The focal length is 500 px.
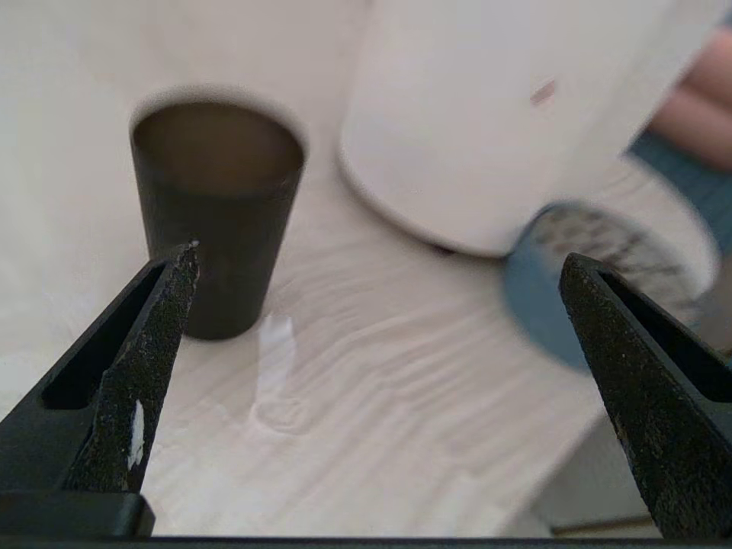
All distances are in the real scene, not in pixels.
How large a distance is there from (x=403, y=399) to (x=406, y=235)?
0.152 m

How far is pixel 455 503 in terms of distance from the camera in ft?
0.845

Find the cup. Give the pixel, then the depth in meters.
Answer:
(216, 213), 0.209 meters

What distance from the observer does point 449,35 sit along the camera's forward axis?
0.294 meters

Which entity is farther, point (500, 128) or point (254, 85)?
point (254, 85)

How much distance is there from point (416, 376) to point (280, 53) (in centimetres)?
43.3

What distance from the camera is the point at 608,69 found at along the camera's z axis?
0.285 metres

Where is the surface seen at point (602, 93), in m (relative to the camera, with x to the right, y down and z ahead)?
(0.135, -0.104, 0.296)

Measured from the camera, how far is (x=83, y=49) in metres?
0.474

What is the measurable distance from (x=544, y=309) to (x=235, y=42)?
0.456 m

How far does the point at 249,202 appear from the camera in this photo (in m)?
0.211

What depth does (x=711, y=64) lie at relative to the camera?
0.991 m

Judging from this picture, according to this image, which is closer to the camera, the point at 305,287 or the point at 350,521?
the point at 350,521

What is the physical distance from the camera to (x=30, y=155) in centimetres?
35.1

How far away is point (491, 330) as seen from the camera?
353 mm

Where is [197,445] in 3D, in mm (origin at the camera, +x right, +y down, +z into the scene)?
(-83, 84, 239)

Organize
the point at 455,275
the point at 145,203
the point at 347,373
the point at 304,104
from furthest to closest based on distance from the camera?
the point at 304,104
the point at 455,275
the point at 347,373
the point at 145,203

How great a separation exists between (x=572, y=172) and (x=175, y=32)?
451mm
